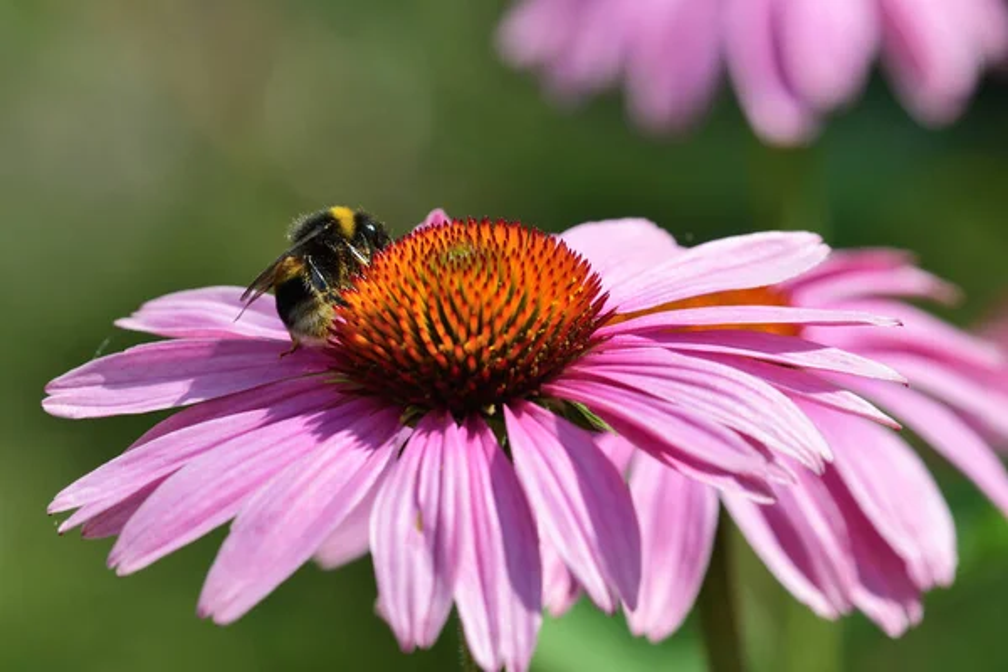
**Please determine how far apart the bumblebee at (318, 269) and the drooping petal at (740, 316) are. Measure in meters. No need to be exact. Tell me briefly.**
Somewhere around 0.05 m.

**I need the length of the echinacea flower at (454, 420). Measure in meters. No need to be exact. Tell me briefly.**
0.09 m.

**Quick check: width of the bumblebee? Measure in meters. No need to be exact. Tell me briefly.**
I'd estimate 0.01 m.

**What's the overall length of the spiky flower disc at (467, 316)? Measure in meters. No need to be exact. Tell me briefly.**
Estimated 0.03 m.

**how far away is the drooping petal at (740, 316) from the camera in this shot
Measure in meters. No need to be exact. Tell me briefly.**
That's 0.26 m.

